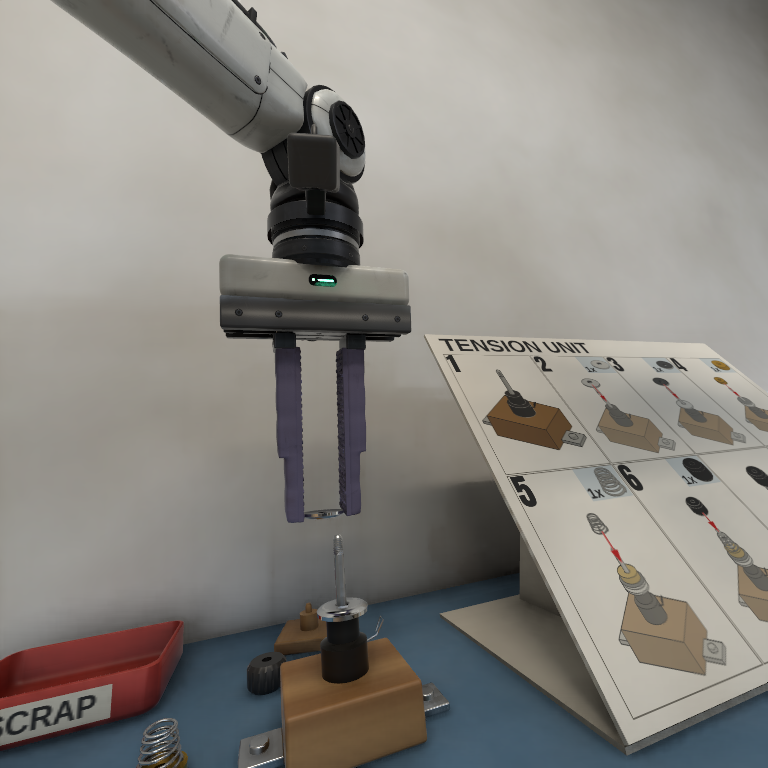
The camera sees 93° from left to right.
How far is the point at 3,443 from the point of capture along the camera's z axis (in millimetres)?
337

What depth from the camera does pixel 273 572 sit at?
0.377m

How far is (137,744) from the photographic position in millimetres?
206

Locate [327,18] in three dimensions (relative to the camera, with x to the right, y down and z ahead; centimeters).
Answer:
(-9.4, -60.6, 60.5)

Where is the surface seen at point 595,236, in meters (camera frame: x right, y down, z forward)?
(0.388, -0.271, 0.669)

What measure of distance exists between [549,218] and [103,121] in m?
0.665

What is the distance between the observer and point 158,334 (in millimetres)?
402

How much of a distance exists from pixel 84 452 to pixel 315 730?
0.331 m

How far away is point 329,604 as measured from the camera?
21.8 cm

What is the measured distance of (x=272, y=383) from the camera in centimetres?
42.5

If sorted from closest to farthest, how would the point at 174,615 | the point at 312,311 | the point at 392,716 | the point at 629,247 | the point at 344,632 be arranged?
the point at 392,716
the point at 344,632
the point at 312,311
the point at 174,615
the point at 629,247

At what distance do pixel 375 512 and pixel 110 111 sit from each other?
23.10 inches

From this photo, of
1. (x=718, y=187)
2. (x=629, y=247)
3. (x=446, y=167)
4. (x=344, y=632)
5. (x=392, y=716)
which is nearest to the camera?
(x=392, y=716)

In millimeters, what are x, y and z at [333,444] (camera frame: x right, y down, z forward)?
(-59, 71, 429)

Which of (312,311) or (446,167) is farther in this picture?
(446,167)

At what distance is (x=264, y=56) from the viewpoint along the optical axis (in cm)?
20.9

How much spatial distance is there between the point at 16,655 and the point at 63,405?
206 mm

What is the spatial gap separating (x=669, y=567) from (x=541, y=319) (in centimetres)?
41.2

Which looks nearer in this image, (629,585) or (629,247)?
(629,585)

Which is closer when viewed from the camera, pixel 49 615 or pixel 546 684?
pixel 546 684

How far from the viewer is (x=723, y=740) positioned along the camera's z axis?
0.169 meters

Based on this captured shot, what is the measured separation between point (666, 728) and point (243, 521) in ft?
1.147

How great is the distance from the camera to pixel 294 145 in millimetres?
176
